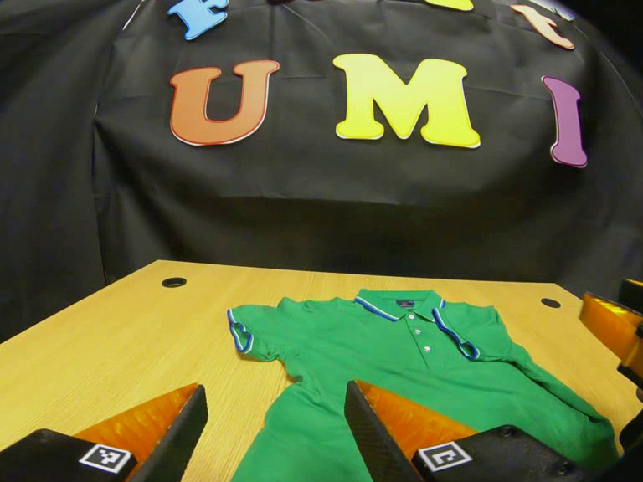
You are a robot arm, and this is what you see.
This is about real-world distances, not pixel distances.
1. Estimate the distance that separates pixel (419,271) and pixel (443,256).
7.6 centimeters.
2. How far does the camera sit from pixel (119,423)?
5.4 centimeters.
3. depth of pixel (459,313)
42.6 centimeters.
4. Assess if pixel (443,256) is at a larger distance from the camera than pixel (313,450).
Yes.
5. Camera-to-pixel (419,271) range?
64.5 centimeters.
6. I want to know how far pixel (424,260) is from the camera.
63.7 centimeters.
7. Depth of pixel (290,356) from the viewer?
30.2 centimeters.
